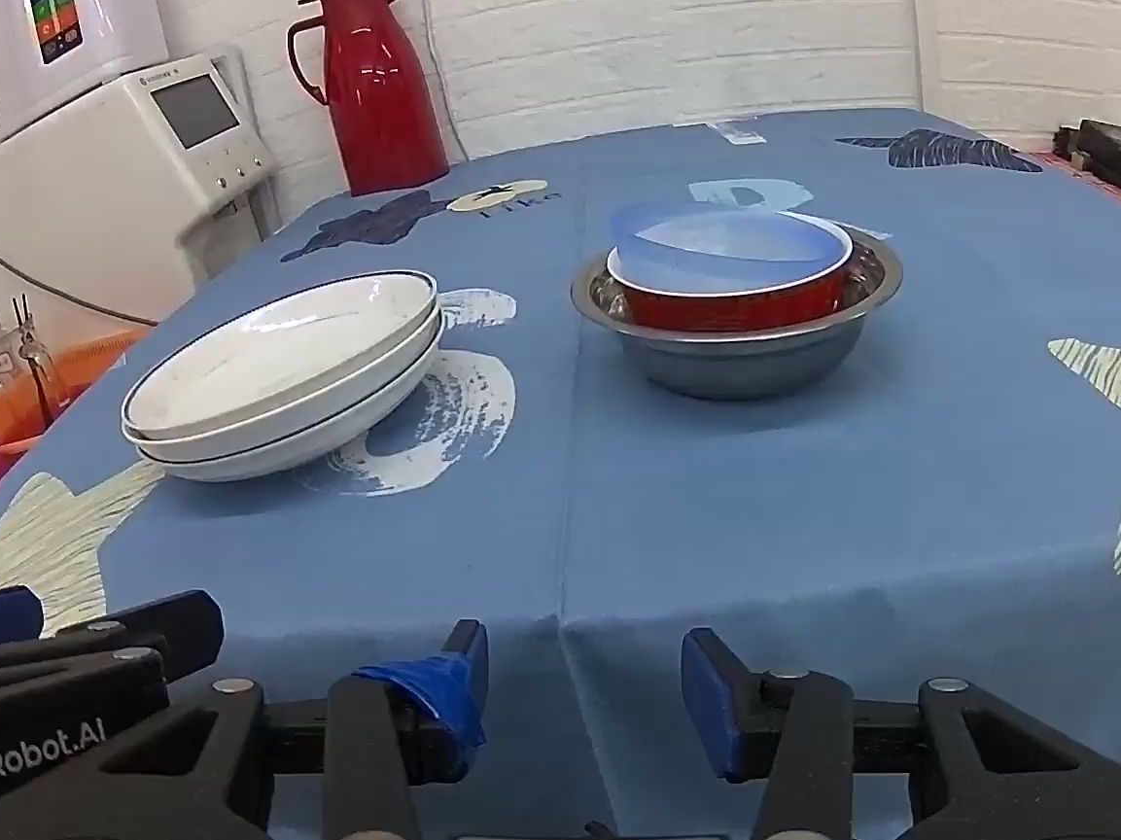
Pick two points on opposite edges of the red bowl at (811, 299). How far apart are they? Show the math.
Actual size ≈ 8.8 cm
Edges: (623, 292), (841, 299)
Apparent size = √((841 − 623)² + (299 − 292)²) = 218 px
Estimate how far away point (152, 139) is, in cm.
70.1
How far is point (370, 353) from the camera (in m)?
0.291
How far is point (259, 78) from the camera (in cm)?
87.5
